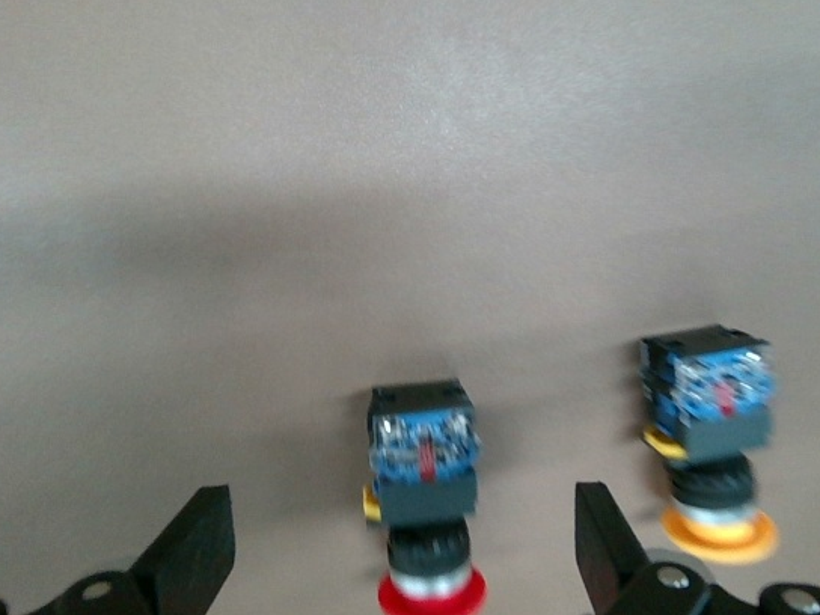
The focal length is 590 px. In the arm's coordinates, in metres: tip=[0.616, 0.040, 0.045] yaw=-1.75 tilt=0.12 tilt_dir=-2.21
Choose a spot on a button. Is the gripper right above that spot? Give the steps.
Button: pixel (427, 514)
Where the gripper would land: (400, 460)
Offset right in the picture ~ 0.008 m
Offset up in the picture ~ -0.019 m
Picture right, in the arm's axes = (cos(yaw), sin(yaw)) = (cos(-1.75), sin(-1.75)) = (-0.178, -0.984)
Picture up, in the arm's axes = (-sin(yaw), cos(yaw)) = (0.984, -0.178)
Move = offset right * picture right + offset up * picture up = 0.008 * (-0.178, -0.984) + (-0.019) * (0.984, -0.178) = (-0.020, -0.004) m
Goal = tip + move = (0.616, 0.040) + (-0.020, -0.004) = (0.596, 0.036) m
Length of the move = sqrt((-0.020)**2 + (-0.004)**2) = 0.02040 m
Lined up (within 0.02 m)? 0.02040 >= 0.02, so no
